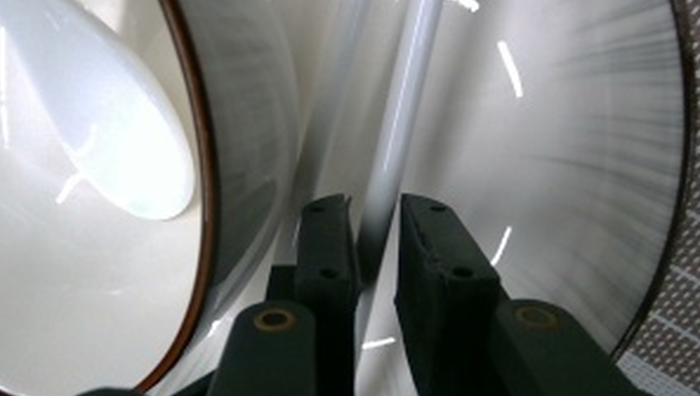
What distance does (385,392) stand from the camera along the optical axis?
0.481 ft

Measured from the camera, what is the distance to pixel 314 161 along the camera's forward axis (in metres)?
0.129

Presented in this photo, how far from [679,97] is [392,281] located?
3.06 inches

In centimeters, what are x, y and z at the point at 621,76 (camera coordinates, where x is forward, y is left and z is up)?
(9.6, -5.0, 2.2)

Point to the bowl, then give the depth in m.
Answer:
(234, 159), 0.070 m

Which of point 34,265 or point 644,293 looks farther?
point 34,265

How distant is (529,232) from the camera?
0.120 metres

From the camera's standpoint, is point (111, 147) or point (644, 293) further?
point (111, 147)

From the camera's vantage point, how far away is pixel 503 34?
0.111m

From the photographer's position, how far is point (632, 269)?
0.099m

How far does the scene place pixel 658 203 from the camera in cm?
9.3

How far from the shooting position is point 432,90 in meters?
0.122

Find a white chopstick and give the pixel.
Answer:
(411, 88)

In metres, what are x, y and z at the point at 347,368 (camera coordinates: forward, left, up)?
(0.077, 0.000, -0.026)

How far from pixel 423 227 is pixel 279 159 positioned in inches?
1.07

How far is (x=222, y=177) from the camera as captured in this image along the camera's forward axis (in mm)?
68

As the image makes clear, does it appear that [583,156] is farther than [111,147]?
No

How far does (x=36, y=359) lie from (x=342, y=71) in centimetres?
9.8

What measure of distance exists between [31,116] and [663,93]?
0.144 metres
